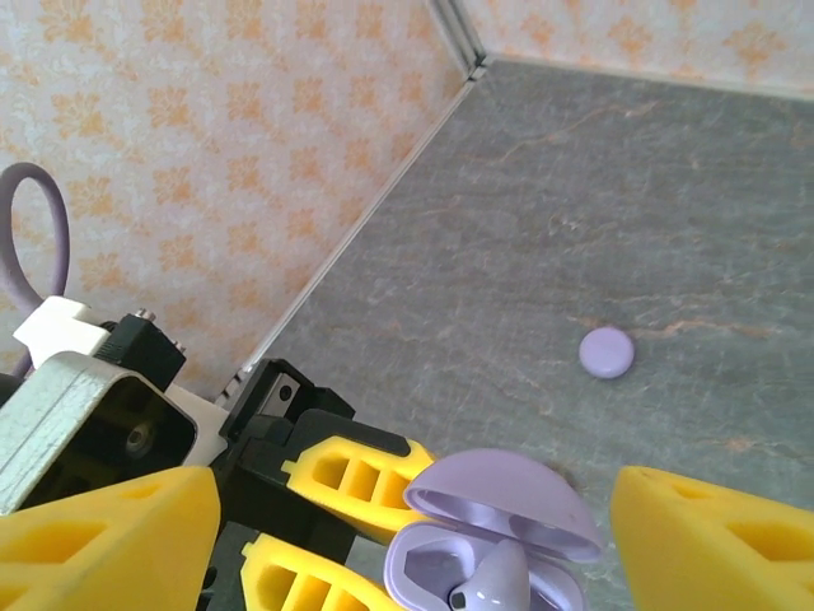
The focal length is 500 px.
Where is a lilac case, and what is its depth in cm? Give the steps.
Pixel: (481, 497)
Opposite edges: (402, 530), (597, 530)
Apparent size = 597 - 402 = 195 px
Real size ≈ 4.6 cm
Depth = focal length · real size / apparent size = 500 · 4.6 / 195 = 11.8 cm
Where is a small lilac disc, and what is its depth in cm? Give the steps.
Pixel: (606, 349)
Opposite edges: (588, 334), (625, 371)
Apparent size = √((625 - 588)² + (371 - 334)²) = 52 px
Real size ≈ 4.8 cm
Depth = focal length · real size / apparent size = 500 · 4.8 / 52 = 46.2 cm
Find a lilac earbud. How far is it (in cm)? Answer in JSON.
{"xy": [499, 584], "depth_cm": 11.1}
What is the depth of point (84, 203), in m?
0.59
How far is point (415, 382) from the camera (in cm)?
57.9
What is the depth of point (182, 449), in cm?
14.1
